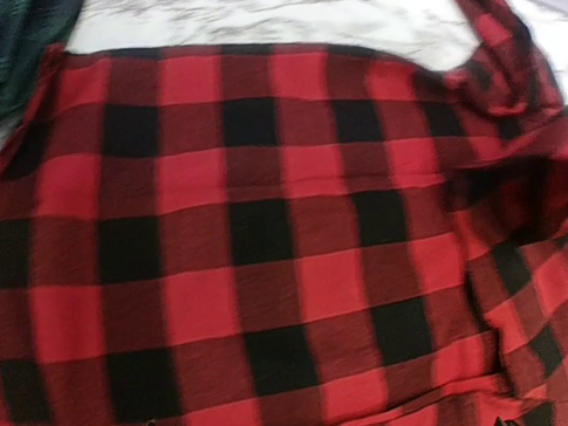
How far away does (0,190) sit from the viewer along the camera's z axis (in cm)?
19.9

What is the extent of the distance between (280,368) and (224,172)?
12.3 centimetres

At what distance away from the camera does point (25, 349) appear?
0.180 metres

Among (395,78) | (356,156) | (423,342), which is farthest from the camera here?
(395,78)

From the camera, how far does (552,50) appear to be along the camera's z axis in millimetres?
396

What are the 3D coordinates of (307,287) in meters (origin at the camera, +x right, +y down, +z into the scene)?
(0.014, 0.045, 0.235)

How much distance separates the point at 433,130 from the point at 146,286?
23.4 cm

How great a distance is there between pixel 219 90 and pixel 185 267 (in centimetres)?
12.3

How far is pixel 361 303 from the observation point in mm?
238

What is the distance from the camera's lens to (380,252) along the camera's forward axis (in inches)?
9.86

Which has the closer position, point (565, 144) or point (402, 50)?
point (565, 144)

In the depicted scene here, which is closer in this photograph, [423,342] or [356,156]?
[423,342]

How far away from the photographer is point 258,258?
233mm

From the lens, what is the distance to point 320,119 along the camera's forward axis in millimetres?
271

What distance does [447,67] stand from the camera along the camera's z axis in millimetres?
328

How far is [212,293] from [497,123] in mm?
277

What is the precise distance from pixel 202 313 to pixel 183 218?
0.057 metres

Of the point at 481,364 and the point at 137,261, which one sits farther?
the point at 481,364

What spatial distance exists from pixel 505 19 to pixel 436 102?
152 millimetres

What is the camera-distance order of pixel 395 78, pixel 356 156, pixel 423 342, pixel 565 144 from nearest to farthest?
pixel 565 144
pixel 423 342
pixel 356 156
pixel 395 78

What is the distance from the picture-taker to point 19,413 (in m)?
0.172

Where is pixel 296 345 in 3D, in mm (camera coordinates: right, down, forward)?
(7, 78, 222)

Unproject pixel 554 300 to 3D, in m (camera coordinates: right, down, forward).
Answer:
(0.224, 0.069, 0.269)
